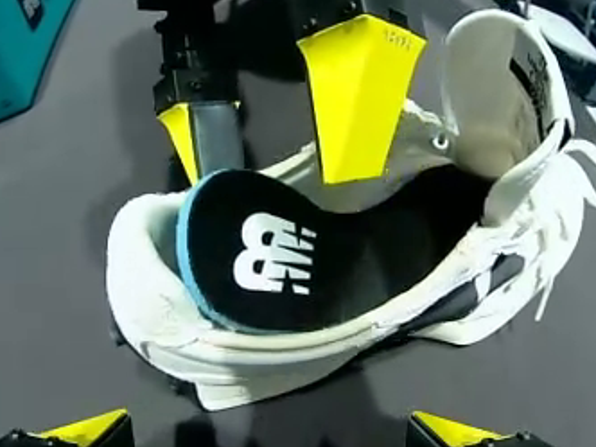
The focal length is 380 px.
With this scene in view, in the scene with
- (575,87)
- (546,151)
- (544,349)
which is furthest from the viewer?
(575,87)

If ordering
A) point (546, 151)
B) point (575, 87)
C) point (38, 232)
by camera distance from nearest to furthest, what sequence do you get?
1. point (546, 151)
2. point (38, 232)
3. point (575, 87)

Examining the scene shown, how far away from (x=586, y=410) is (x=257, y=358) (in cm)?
24.2

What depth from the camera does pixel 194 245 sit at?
107 mm

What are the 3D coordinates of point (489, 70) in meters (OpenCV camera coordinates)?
(0.064, -0.054, 0.111)

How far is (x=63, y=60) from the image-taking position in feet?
1.07

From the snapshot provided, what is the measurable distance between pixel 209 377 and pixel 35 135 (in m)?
0.28

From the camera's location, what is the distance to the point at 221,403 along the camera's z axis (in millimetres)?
175

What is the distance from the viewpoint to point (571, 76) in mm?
1551

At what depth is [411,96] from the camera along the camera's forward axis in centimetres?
31.0

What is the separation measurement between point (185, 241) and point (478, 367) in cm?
18.8

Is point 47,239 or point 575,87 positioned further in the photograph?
point 575,87

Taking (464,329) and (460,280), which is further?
(464,329)

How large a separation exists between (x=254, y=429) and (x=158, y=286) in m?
0.12

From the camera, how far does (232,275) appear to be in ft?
0.38

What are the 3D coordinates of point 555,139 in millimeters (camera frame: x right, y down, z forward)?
(66, -25, 80)

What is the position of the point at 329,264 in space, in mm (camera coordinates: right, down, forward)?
(13, 17, 157)

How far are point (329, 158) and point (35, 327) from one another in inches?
8.48

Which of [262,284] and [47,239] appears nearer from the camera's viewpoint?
[262,284]

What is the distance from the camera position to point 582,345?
0.21 meters

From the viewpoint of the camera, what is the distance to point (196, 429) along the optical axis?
0.576ft

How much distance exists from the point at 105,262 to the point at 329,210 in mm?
147

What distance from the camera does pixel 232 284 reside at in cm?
11.5
